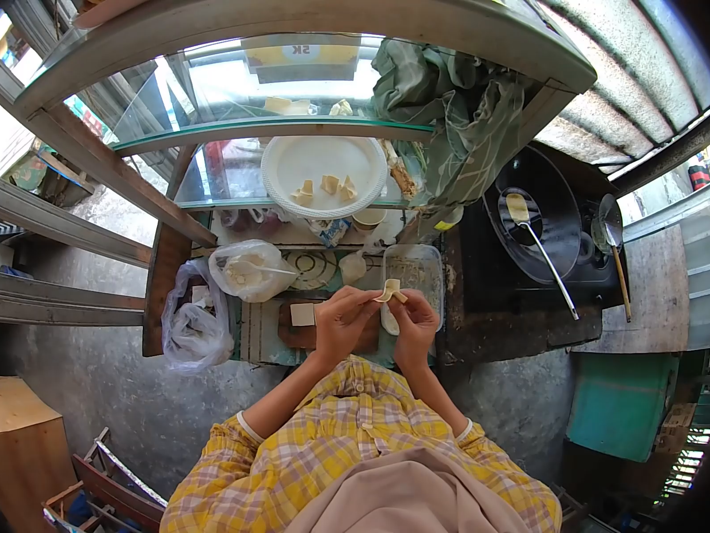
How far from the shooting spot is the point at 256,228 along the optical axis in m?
0.588

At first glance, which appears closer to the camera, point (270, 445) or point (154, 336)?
point (270, 445)

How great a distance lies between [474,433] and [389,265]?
1.424ft

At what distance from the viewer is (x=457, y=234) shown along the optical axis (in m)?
0.709

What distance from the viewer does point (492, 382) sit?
56.91 inches

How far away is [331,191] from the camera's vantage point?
16.62 inches

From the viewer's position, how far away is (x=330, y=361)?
0.342 meters

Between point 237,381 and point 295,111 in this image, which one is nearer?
point 295,111

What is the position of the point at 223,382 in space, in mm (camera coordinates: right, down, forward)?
(-689, 623, 1237)

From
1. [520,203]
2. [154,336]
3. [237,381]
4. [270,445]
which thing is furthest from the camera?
[237,381]

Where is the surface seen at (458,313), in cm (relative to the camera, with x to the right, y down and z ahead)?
(26.9, 12.0, 66.7)

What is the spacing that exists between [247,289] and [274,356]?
201 mm

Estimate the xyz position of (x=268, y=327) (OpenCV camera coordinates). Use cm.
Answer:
(-20.0, 14.2, 60.2)

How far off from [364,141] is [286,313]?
1.314 feet

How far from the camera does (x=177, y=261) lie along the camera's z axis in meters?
0.530

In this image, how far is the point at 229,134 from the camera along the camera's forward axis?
1.574ft

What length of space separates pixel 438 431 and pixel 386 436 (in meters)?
0.063

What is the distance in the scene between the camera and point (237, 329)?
586mm

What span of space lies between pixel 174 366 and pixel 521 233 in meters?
0.861

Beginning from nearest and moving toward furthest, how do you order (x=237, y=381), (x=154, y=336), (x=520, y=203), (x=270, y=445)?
(x=270, y=445)
(x=154, y=336)
(x=520, y=203)
(x=237, y=381)

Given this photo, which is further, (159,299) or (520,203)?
(520,203)

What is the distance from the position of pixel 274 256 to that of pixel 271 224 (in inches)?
4.03

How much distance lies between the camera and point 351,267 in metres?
0.622
